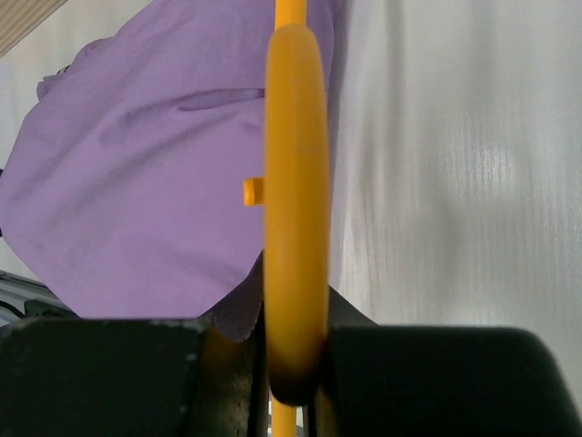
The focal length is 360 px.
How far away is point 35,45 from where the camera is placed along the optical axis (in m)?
0.415

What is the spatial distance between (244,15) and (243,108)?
5.4 cm

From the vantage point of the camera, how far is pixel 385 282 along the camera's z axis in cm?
19.6

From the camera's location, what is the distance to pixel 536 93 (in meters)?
0.148

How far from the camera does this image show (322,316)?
2.65 inches

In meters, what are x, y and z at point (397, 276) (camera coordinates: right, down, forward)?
(0.057, 0.031, 0.191)

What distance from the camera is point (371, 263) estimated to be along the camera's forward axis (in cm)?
20.0

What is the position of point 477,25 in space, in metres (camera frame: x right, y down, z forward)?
(0.083, -0.086, 0.157)

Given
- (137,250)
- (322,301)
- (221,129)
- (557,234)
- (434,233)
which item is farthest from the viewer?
(137,250)

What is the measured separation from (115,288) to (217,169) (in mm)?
142

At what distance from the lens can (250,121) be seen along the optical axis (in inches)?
8.72

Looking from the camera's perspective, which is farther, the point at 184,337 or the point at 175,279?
the point at 175,279

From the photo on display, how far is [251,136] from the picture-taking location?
223mm

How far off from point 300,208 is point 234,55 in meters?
0.181

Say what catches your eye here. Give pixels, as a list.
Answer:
- hanger (296, 182)

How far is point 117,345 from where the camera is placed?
0.032 m

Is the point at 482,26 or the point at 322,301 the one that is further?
the point at 482,26

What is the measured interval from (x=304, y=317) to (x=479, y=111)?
0.143m
